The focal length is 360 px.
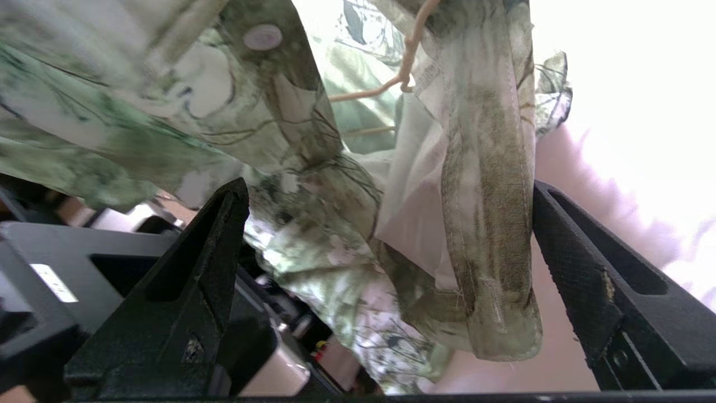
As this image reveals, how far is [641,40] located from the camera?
326mm

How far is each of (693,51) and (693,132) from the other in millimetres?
72

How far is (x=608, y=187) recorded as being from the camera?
1.079ft

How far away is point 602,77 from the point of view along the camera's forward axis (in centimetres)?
33.7

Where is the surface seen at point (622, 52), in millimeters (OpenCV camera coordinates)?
(246, -142, 331)

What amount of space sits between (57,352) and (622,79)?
50.6cm

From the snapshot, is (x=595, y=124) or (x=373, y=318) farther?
(x=373, y=318)

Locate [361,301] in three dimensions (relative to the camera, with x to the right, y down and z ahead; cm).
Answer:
(0.2, 10.7, 40.1)

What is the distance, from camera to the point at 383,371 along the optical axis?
0.410 m

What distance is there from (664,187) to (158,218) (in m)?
0.576

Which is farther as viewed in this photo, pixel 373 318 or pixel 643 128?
pixel 373 318

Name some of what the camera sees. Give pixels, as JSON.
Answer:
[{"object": "shirt", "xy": [493, 196]}, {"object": "cream wire hanger", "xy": [407, 61]}]

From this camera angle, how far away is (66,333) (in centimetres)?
24.1

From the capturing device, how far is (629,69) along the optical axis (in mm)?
329

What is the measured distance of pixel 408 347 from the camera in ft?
1.290

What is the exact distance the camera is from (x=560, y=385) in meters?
0.353

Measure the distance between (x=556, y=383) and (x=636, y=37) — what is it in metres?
0.338
